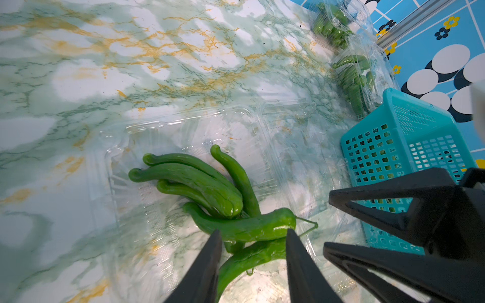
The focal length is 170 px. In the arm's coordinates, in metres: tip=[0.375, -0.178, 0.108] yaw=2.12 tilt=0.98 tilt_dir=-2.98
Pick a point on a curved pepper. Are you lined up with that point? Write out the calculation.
Curved pepper: at (223, 199)
Going straight down, the gripper lands at: (203, 230)
Error right in the image ≈ 0.004 m
Error up in the image ≈ 0.026 m
Image right, in the arm's axes = (cos(yaw), sin(yaw)) = (cos(2.12), sin(2.12)) = (-0.522, 0.853)
Image up, in the arm's axes = (-sin(yaw), cos(yaw)) = (-0.853, -0.522)
Move = error right × image right + error up × image up = 0.004 × (-0.522, 0.853) + 0.026 × (-0.853, -0.522) = (-0.024, -0.010) m
New position = tip + move = (0.375, -0.178) + (-0.024, -0.010) = (0.351, -0.188) m
Length of the move = √((-0.024)² + (-0.010)²) = 0.026 m
Lined up (within 0.02 m)? 0.026 ≥ 0.02, so no
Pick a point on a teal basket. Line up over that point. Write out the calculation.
Teal basket: at (415, 123)
Going straight down, the gripper lands at: (203, 230)
Error right in the image ≈ 0.397 m
Error up in the image ≈ 0.183 m
Image right, in the arm's axes = (cos(yaw), sin(yaw)) = (cos(2.12), sin(2.12)) = (-0.522, 0.853)
Image up, in the arm's axes = (-sin(yaw), cos(yaw)) = (-0.853, -0.522)
Move = error right × image right + error up × image up = 0.397 × (-0.522, 0.853) + 0.183 × (-0.853, -0.522) = (-0.363, 0.243) m
New position = tip + move = (0.375, -0.178) + (-0.363, 0.243) = (0.012, 0.065) m
Length of the move = √((-0.363)² + 0.243²) = 0.437 m
Lined up to begin with (within 0.02 m)? 0.437 ≥ 0.02, so no
